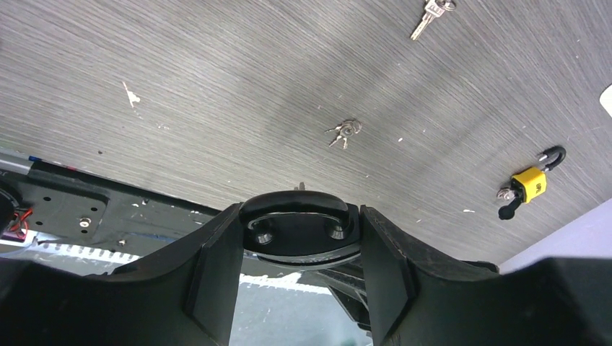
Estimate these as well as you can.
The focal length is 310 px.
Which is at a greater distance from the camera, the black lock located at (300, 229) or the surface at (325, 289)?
The surface at (325, 289) is more distant.
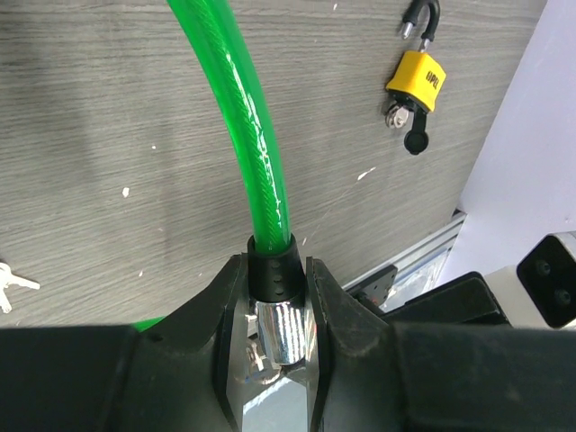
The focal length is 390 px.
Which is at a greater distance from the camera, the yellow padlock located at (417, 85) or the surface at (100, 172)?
The yellow padlock located at (417, 85) is more distant.
